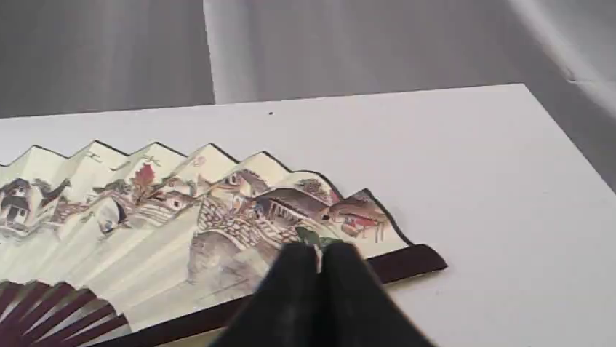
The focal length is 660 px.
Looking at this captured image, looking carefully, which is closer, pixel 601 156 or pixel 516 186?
pixel 516 186

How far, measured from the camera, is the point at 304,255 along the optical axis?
4.33 inches

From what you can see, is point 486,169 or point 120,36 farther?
point 120,36

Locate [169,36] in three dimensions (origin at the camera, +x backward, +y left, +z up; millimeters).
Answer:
(-1410, 298, 294)

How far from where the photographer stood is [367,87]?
1.48m

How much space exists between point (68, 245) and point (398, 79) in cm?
109.7

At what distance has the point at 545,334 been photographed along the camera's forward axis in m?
0.39

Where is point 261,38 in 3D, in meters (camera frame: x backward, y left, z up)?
(-1.415, 0.101, 0.292)

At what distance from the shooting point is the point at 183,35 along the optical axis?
1.41 metres

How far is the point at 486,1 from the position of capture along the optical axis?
4.574 feet

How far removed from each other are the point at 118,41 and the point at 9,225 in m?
0.98

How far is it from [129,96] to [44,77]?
183mm

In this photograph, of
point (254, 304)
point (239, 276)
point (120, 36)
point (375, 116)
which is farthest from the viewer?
point (120, 36)

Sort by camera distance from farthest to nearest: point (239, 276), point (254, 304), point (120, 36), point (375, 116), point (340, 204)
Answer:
point (120, 36)
point (375, 116)
point (340, 204)
point (239, 276)
point (254, 304)

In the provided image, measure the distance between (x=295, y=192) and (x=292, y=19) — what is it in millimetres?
952

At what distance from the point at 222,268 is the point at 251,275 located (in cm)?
2.1

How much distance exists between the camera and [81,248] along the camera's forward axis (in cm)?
47.1

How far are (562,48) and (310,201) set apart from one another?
1140 mm

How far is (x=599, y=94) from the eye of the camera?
150.4 cm

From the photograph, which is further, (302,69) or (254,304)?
(302,69)

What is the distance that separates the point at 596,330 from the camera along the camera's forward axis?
0.39 metres

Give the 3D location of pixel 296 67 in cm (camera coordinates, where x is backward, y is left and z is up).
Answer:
(-145.0, 2.6, 23.5)

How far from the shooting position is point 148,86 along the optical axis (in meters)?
1.46
